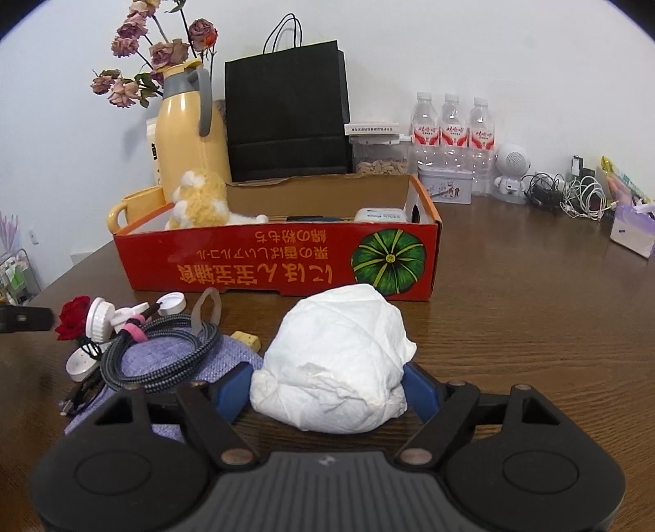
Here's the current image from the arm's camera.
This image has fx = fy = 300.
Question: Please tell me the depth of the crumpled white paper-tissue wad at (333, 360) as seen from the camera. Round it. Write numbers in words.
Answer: five inches

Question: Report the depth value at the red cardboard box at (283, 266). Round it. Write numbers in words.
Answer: ten inches

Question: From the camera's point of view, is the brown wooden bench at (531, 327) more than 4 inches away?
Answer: yes

